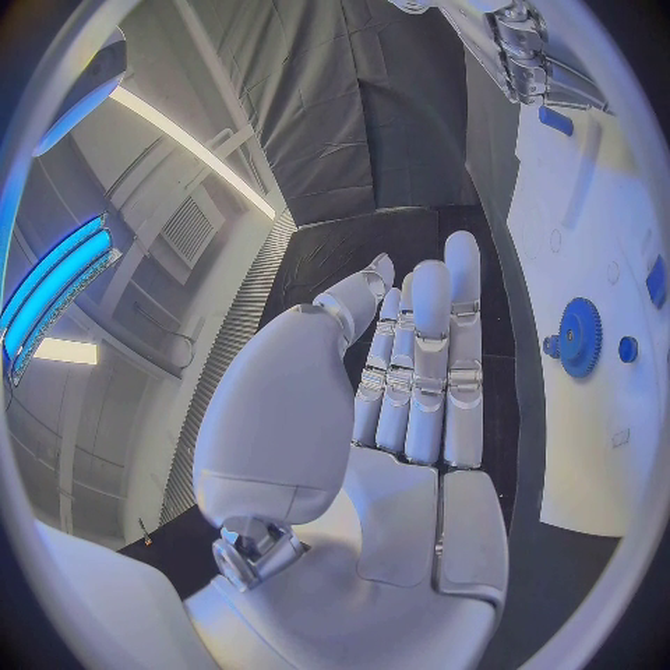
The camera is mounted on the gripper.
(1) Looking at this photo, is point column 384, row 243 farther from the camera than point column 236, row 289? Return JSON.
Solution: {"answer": false}
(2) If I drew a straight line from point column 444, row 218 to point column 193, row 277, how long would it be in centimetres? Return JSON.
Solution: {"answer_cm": 218}
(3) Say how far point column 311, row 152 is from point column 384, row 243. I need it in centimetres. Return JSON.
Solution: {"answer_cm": 70}
